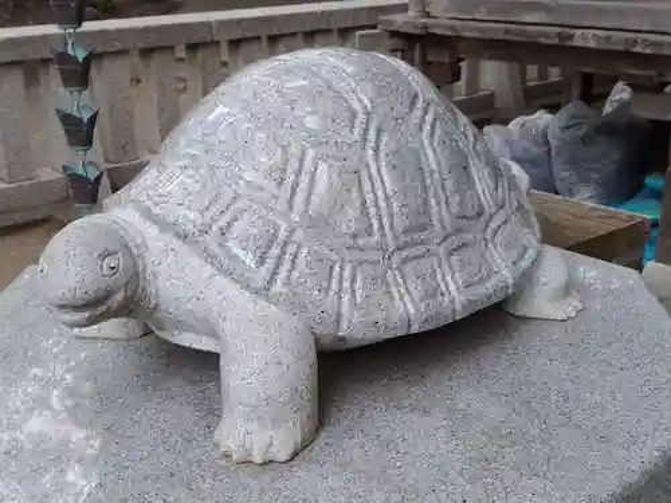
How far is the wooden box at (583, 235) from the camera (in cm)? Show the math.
Edge pixels: (532, 204), (648, 237)
Actual size: about 31.9 cm
Size in the image = sqrt((648 - 532)^2 + (237 - 204)^2) = 121 px
Focal length: about 810 px
Distance from the camera = focal length * actual size / size in the image = 810 * 31.9 / 121 = 213.5 cm
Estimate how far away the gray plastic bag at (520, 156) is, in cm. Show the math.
Edge pixels: (485, 126), (555, 192)
Actual size: about 33.9 cm
Size in the image = sqrt((555 - 485)^2 + (192 - 126)^2) = 96 px
Distance from the camera = focal length * actual size / size in the image = 810 * 33.9 / 96 = 286.0 cm
